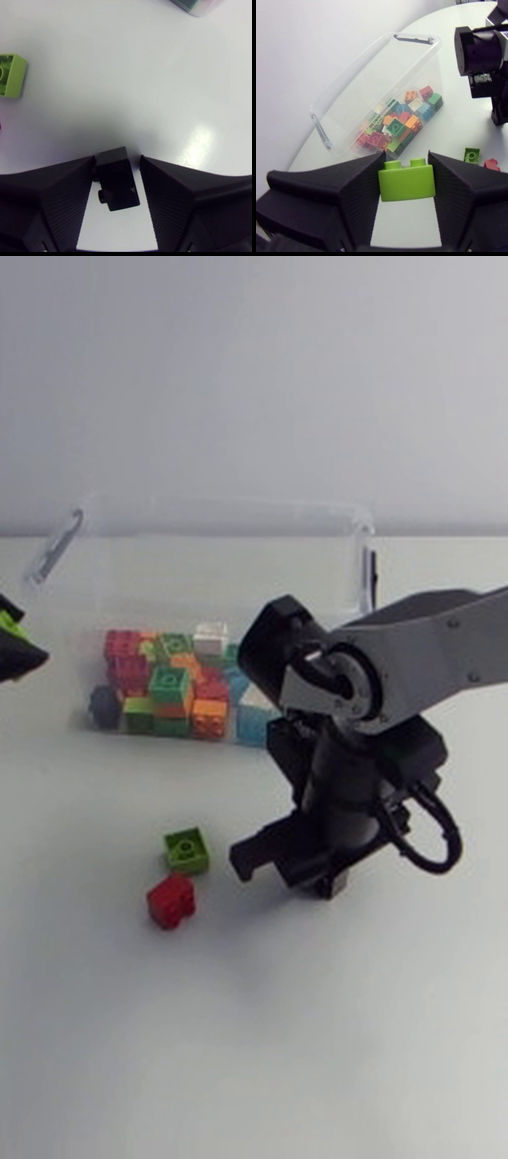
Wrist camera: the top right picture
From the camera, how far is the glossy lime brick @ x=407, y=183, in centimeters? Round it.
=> Its depth is about 8cm.
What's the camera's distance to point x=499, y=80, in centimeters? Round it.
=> 18cm or so.
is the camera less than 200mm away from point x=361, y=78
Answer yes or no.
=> no
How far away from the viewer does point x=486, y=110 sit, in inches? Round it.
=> About 12in from the camera.
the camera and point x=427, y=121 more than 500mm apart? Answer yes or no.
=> no
